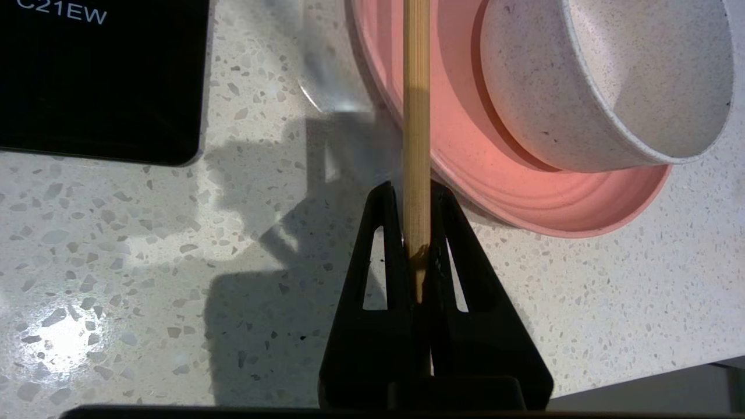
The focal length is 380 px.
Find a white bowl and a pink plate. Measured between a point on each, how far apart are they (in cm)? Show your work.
White bowl: pixel (609, 70), depth: about 21.8 cm
Pink plate: pixel (560, 202), depth: about 19.2 cm
Offset in the image plane: about 8.9 cm
Depth offset = 21.8 - 19.2 = 2.6 cm
Distance = sqrt(offset in the image plane^2 + depth offset^2) = sqrt(8.9^2 + 2.6^2) = 9.3 cm
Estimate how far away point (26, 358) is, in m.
0.109
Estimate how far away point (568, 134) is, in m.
0.153
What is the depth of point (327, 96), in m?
0.156
